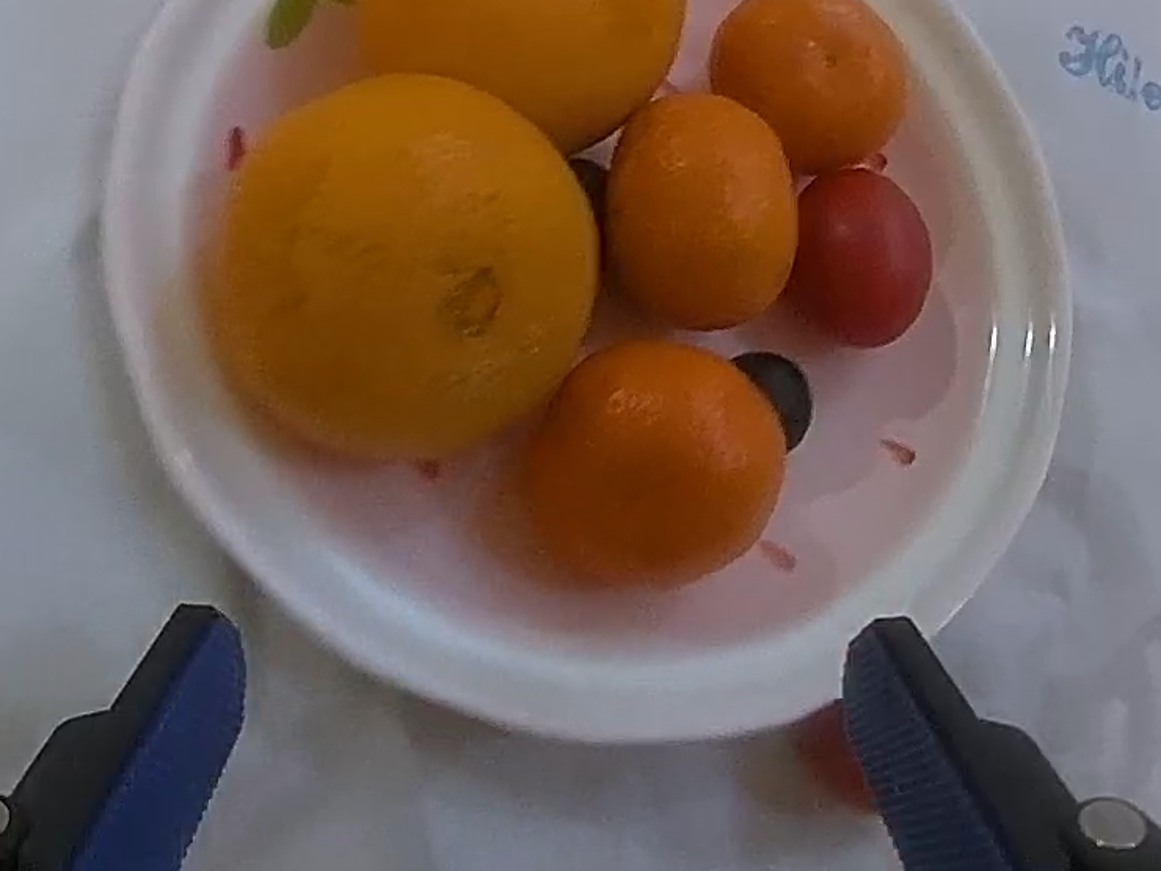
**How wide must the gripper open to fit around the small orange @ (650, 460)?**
46 millimeters.

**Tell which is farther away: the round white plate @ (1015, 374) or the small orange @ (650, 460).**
The round white plate.

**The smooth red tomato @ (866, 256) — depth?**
185 millimeters.

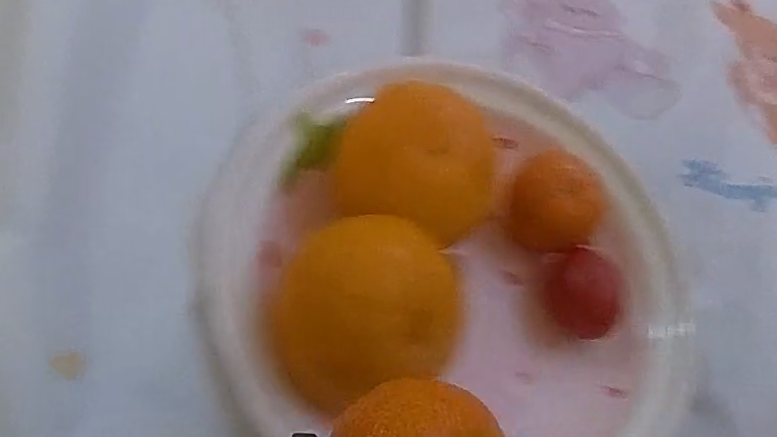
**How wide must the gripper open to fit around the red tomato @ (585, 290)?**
35 millimeters.

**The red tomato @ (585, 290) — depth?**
234 millimeters.

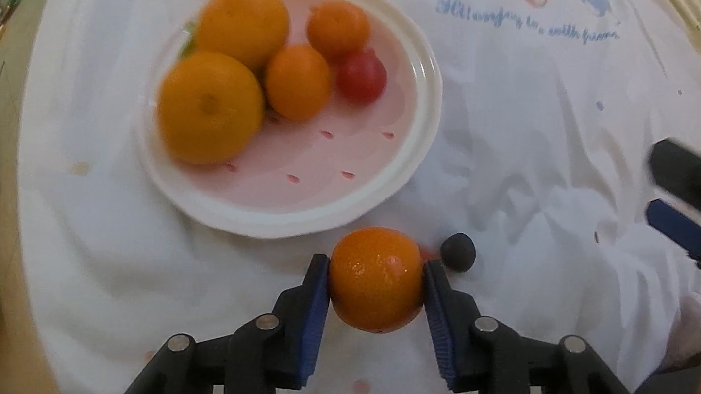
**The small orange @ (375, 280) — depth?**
106 millimeters.

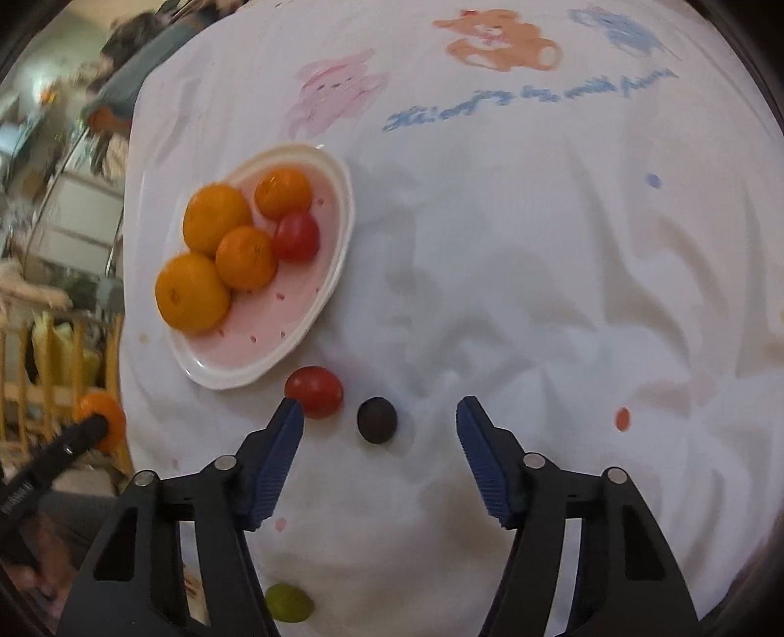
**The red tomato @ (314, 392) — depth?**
154 millimeters.

